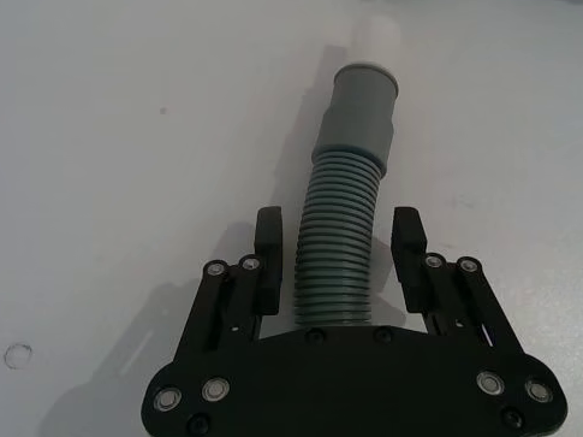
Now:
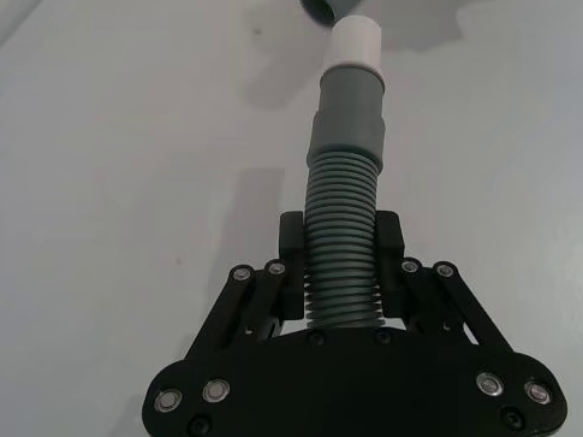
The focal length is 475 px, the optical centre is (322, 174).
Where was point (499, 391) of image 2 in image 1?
on the gripper
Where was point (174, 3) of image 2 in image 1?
out of view
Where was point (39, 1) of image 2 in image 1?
out of view
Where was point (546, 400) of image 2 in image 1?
on the gripper
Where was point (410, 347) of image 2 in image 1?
on the gripper
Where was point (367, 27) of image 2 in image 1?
moved
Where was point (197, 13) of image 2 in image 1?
out of view
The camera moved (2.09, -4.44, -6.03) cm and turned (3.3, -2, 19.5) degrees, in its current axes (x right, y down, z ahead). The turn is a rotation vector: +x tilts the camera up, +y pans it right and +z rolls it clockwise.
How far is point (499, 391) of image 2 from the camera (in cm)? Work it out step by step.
In image 1: it moves with the camera, so can't triangulate
Depth by eye: about 9.8 cm
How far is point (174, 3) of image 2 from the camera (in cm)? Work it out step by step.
In image 1: out of view, so can't triangulate
Depth by eye: about 31.1 cm
